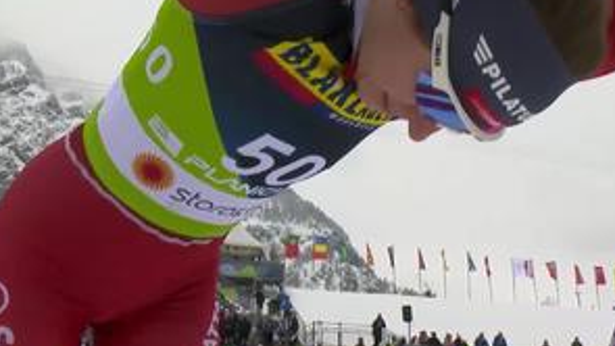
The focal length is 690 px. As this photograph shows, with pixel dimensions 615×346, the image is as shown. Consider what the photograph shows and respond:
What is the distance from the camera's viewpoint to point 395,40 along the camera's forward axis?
159 centimetres

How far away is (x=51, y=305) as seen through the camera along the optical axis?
6.58 feet

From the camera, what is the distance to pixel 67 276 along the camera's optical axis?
79.9 inches

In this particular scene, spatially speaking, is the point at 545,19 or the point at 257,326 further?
the point at 257,326

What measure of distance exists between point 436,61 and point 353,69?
299 mm

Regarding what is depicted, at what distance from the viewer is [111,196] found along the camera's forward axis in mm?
2038

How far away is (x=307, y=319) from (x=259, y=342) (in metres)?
22.0

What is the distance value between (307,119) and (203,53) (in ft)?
1.02

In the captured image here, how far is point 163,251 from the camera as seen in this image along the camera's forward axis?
2098 mm

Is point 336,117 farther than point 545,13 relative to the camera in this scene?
Yes

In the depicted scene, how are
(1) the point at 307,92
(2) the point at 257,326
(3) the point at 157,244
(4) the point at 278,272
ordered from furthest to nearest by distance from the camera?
(4) the point at 278,272 → (2) the point at 257,326 → (3) the point at 157,244 → (1) the point at 307,92

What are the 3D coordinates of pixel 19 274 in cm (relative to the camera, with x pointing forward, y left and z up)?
(199, 78, -27)

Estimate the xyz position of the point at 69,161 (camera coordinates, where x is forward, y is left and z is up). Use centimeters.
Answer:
(212, 70, 4)

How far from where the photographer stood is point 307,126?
182 cm

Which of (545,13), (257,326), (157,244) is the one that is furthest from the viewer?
(257,326)

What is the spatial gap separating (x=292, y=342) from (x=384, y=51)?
19.4 m

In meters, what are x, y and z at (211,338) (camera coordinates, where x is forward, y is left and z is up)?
(2.37, 0.31, -0.55)

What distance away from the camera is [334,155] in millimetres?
1975

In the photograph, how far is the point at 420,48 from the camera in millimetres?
1547

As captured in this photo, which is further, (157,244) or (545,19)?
(157,244)

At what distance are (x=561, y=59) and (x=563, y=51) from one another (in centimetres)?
2

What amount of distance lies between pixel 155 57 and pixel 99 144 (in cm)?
34

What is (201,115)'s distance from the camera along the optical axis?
1.85m
